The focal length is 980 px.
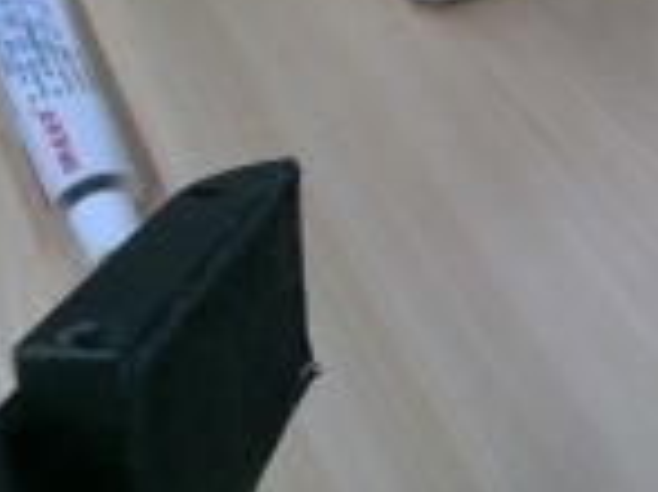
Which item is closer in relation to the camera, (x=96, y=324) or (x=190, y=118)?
(x=96, y=324)

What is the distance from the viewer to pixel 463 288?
0.246m

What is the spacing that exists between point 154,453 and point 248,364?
0.016m

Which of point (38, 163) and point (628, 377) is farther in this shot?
point (38, 163)

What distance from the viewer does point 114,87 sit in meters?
0.287

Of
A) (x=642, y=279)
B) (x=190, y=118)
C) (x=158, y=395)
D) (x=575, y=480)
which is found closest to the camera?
(x=158, y=395)

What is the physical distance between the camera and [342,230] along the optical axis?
25.8cm

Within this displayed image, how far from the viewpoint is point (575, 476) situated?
0.726 feet

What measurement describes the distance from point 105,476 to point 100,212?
7.10 inches

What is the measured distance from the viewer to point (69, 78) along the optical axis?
10.49 inches

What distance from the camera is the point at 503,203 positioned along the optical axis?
257mm

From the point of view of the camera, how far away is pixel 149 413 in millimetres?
71

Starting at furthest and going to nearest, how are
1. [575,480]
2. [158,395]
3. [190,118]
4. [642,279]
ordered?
[190,118] → [642,279] → [575,480] → [158,395]

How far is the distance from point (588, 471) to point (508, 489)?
0.019 m

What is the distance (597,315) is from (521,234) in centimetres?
2.9

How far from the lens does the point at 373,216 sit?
259mm

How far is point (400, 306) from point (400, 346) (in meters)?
0.011

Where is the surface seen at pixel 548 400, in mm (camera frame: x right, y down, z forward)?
(52, 37, 230)

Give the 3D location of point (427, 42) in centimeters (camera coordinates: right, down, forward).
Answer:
(2.9, -6.0, 28.5)

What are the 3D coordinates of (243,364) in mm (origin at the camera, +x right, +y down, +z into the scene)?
(-7, 10, 86)

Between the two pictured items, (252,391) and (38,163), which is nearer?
(252,391)

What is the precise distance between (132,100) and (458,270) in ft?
0.342

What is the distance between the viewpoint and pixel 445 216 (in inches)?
10.10
